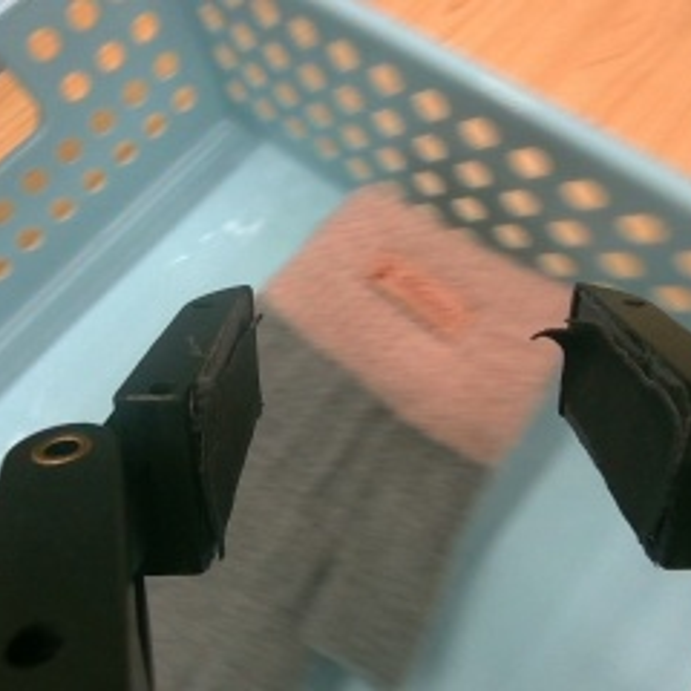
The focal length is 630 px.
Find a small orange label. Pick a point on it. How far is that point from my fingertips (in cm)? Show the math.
Where the fingertips would meet: pixel (399, 318), depth ≈ 10.8 cm
Small orange label: pixel (416, 292), depth ≈ 17.6 cm
Forward = object depth − fingertip depth = 17.6 − 10.8 = 6.8 cm
Right of the fingertips ≈ 0.8 cm
Down from the fingertips ≈ -1.0 cm
Total distance = √(forward² + right² + down²) = √(6.8² + 0.8² + (-1.0)²) = 6.9 cm
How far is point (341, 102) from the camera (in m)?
0.188
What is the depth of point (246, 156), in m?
0.245
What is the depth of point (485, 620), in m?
0.177
